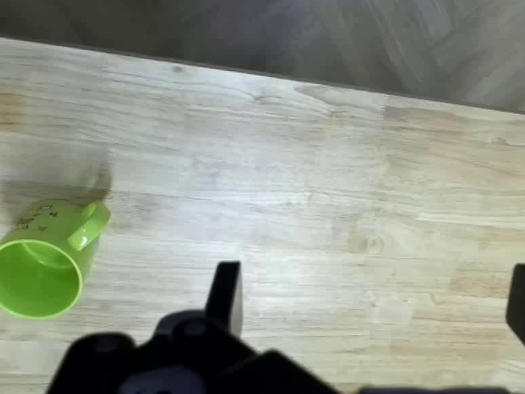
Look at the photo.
<question>What's the depth of the green mug in this frame? Measure in centimeters. Digits only.</question>
<answer>52.7</answer>
<question>What's the end-to-end length of the green mug? Measure in centimeters. Digits only.</question>
<answer>12.1</answer>
